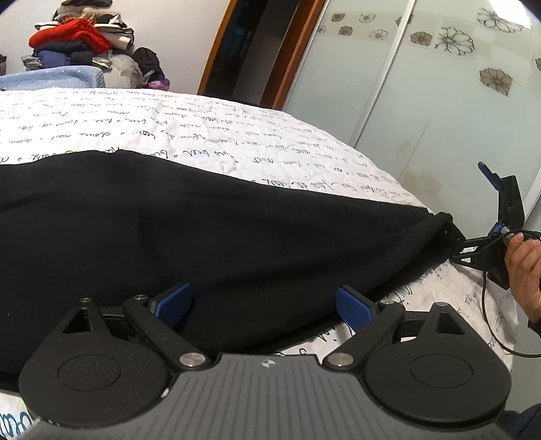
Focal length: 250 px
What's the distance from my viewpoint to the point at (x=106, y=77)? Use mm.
1303 millimetres.

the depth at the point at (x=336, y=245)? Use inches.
9.0 inches.

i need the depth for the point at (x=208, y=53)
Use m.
1.965 metres.

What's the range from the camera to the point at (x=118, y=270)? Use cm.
12.6 centimetres.

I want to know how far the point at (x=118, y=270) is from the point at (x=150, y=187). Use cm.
9.8 centimetres.

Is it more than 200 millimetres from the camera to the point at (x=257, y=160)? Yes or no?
Yes.

